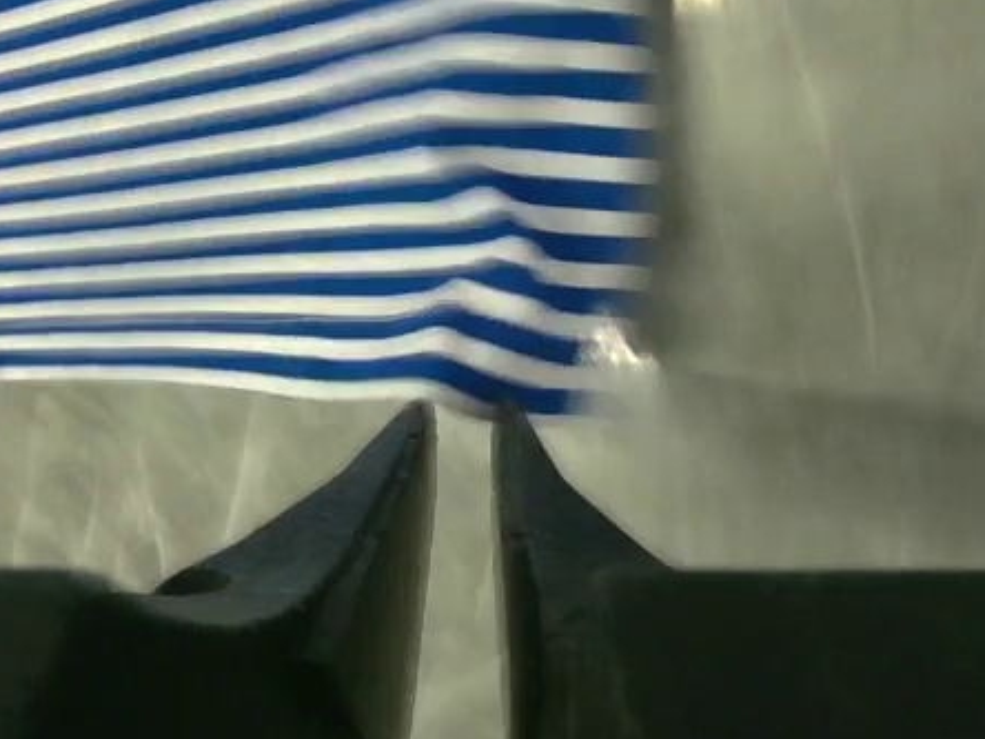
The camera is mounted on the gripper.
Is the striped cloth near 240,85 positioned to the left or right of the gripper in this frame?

Left.

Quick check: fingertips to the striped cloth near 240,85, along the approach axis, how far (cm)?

9.5 cm.

